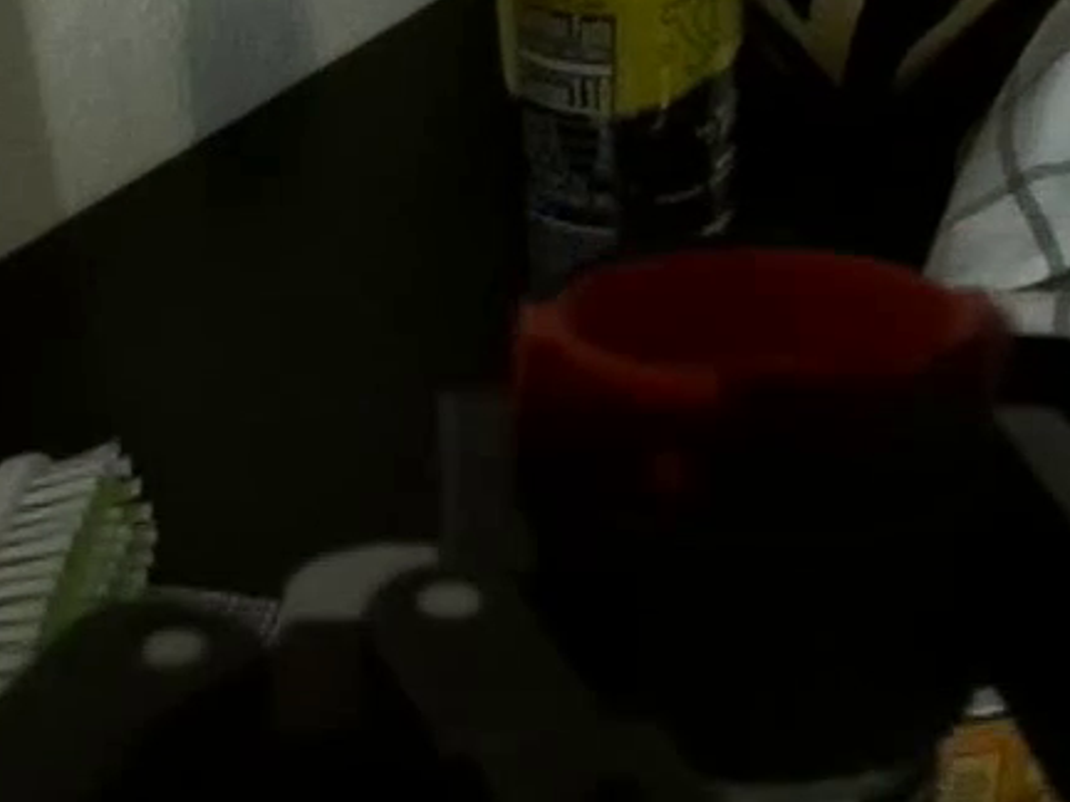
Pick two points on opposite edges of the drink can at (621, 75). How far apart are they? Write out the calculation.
Physical span ~ 5.3 cm
Edges: (506, 85), (733, 67)
Span in pixels = sqrt((733 - 506)**2 + (85 - 67)**2) = 228 px
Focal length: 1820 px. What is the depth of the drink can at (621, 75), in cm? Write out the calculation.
Distance = focal length * physical span / span in pixels = 1820 * 5.3 / 228 = 42.3 cm
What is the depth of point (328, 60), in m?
0.717
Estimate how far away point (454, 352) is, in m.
0.538
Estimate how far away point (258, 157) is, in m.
0.658
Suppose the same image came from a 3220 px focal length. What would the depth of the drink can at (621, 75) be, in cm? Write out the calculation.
Distance = focal length * physical span / span in pixels = 3220 * 5.3 / 228 = 74.9 cm
